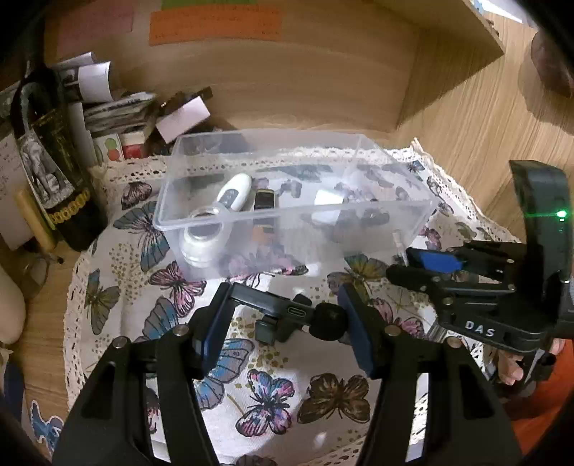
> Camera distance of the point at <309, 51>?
28.0 centimetres
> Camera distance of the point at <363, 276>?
20.5 centimetres
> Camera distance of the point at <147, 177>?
23.2 centimetres
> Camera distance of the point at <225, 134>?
23.7 centimetres
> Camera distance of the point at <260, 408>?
11.2 centimetres
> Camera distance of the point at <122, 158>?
20.2 centimetres
